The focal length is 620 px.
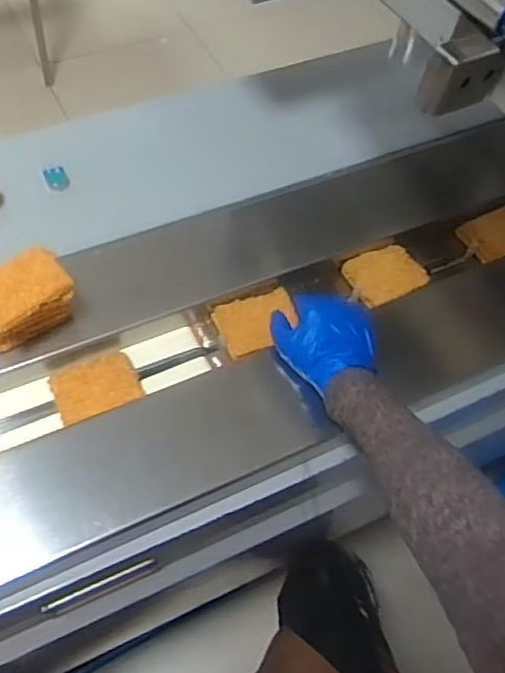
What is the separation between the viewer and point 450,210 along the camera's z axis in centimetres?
107.5

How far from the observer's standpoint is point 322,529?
3.056 ft

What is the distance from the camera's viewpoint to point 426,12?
57.4 cm

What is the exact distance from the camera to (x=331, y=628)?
0.808 m

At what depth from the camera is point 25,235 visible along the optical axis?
2.692 ft

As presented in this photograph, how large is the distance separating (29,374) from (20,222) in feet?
0.840

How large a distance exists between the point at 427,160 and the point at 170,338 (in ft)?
1.876

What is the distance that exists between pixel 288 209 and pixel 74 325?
47.0cm

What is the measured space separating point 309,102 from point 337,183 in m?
0.134

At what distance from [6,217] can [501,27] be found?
0.620 meters

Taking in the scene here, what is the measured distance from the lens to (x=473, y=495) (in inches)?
18.02

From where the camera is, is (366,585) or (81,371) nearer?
(81,371)

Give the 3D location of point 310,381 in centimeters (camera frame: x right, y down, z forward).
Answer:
(5.8, 4.5, 64.8)

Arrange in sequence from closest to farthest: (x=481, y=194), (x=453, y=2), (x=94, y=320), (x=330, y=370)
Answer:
(x=453, y=2) → (x=330, y=370) → (x=94, y=320) → (x=481, y=194)

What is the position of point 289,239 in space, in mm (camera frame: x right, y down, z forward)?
(61, -166, 1060)

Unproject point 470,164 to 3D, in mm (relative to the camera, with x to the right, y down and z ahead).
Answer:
(338, -270, 998)

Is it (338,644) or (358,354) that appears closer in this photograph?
(358,354)

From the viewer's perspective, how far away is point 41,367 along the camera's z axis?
68.5cm

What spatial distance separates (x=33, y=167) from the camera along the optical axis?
83.2cm

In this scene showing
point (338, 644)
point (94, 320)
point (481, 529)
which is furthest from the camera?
point (338, 644)

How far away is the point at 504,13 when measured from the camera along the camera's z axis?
485 millimetres

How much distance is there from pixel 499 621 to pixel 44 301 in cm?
46.4

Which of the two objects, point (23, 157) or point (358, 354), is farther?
point (23, 157)
